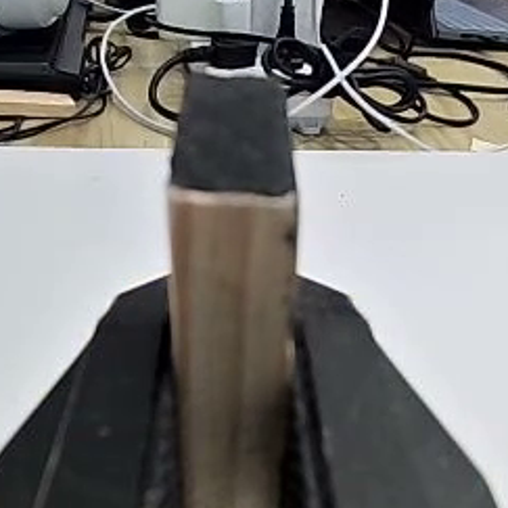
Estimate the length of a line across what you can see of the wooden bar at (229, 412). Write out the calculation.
Actual span ≈ 1.2 cm
Endpoints: (180, 412), (285, 412)
Span in the image = 285 - 180 = 105 px
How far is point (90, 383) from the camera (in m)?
0.068
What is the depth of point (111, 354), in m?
0.072
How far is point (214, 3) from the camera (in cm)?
49.9
